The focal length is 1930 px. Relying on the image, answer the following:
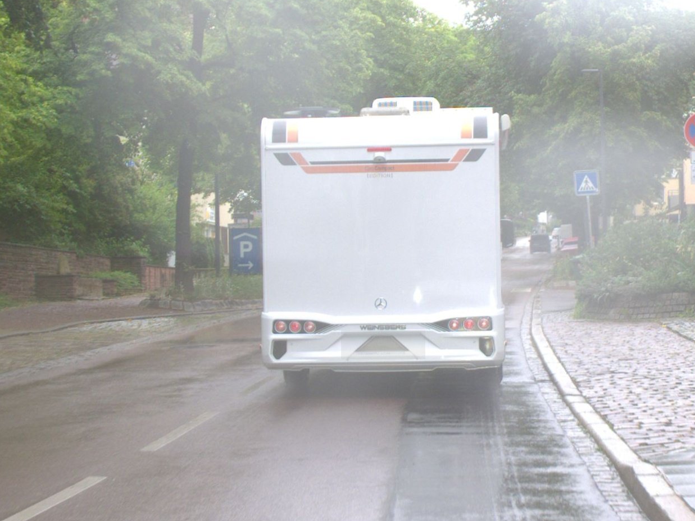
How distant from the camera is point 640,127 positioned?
192 ft

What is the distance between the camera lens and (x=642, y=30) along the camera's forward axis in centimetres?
6074

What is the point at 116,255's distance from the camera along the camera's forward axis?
52.9 metres

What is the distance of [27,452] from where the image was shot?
13302 millimetres

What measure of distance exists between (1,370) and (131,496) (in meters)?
11.4

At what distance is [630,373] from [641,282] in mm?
12546

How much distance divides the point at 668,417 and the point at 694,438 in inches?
58.3

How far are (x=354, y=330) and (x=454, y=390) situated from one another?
105cm

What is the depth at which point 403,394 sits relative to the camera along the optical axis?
1725cm

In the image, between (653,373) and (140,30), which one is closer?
(653,373)

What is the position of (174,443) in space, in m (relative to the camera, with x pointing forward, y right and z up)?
(13.66, -1.23, -1.29)

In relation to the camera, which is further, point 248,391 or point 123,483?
point 248,391

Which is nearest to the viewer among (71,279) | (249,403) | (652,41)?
(249,403)

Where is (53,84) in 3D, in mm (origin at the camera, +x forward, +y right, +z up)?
(37031, -5640, 3350)

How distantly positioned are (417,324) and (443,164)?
1.44 metres

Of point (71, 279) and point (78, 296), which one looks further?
point (71, 279)

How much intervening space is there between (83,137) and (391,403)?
91.9 feet

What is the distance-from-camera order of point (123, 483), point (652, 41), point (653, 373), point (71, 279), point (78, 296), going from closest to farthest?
point (123, 483)
point (653, 373)
point (78, 296)
point (71, 279)
point (652, 41)

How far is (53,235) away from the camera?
155 feet

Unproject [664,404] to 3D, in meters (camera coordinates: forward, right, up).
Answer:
(15.79, 2.61, -1.18)

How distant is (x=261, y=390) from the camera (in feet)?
58.8

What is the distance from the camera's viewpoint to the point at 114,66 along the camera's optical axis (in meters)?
38.4

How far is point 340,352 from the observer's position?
17.3 meters
